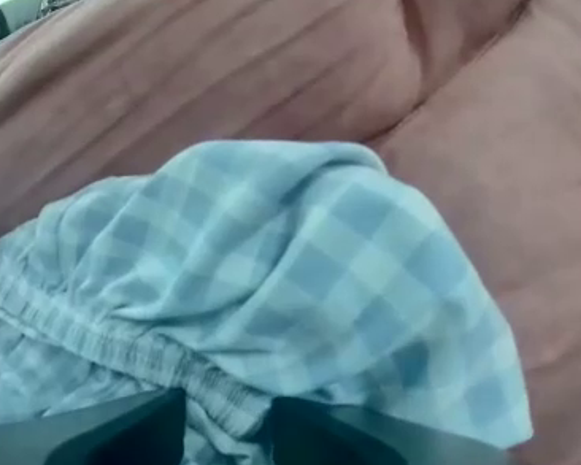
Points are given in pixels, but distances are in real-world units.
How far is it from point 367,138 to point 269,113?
5.9 centimetres

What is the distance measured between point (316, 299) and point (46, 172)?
6.60 inches

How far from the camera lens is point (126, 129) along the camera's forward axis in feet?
0.35

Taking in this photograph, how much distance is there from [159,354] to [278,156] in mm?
92

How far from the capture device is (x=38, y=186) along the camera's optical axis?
0.333 feet

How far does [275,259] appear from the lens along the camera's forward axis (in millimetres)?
87

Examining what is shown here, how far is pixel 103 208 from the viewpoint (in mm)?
91

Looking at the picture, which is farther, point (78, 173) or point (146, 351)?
point (78, 173)

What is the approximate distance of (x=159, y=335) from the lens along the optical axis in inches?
3.28

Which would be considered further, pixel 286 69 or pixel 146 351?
pixel 286 69

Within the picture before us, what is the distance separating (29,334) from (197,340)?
0.10 meters

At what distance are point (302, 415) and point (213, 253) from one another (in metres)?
0.07

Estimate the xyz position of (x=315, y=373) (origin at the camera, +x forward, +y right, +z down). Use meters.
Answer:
(0.080, 0.011, 0.051)

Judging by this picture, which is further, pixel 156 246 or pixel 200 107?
pixel 200 107

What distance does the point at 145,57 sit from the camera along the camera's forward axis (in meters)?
0.09

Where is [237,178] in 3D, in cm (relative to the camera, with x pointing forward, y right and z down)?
(8.8, -1.9, -2.1)

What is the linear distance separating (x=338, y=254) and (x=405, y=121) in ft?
0.33

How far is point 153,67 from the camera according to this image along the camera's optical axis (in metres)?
0.10

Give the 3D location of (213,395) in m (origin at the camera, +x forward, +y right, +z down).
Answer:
(0.079, -0.029, 0.066)

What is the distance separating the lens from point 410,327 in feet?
0.25

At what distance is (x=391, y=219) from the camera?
82 mm
